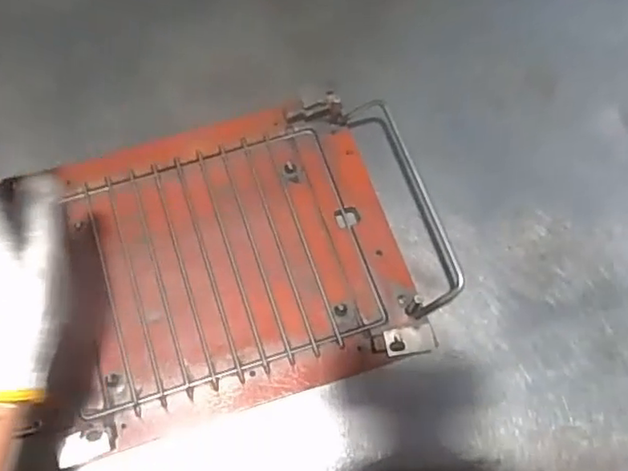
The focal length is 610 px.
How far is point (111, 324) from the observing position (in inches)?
18.27

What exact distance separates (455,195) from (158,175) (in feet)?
0.834

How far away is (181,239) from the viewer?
49.0 centimetres

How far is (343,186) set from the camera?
51.5 centimetres

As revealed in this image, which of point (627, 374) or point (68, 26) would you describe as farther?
point (68, 26)

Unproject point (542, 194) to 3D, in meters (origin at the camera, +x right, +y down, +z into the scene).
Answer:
(0.194, -0.035, 0.527)

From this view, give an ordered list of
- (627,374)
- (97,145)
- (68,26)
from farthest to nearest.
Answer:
(68,26), (97,145), (627,374)

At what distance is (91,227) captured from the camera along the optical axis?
0.490 m

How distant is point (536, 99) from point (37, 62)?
47.5cm

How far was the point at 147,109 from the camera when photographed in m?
0.557

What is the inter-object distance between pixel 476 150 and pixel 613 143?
127 millimetres

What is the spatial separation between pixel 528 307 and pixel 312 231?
184 millimetres

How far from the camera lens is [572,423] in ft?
1.525

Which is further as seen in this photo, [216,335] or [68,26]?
[68,26]

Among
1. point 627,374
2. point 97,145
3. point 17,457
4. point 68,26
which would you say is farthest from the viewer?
point 68,26

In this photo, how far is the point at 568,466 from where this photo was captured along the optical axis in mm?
454

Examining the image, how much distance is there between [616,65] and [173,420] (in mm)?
517

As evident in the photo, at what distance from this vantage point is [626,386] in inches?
18.78

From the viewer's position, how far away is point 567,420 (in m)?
0.465

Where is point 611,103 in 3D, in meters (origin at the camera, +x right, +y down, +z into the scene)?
(0.275, -0.122, 0.579)

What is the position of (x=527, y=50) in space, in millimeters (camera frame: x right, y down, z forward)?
(205, -178, 600)

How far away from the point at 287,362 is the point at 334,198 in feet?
0.471
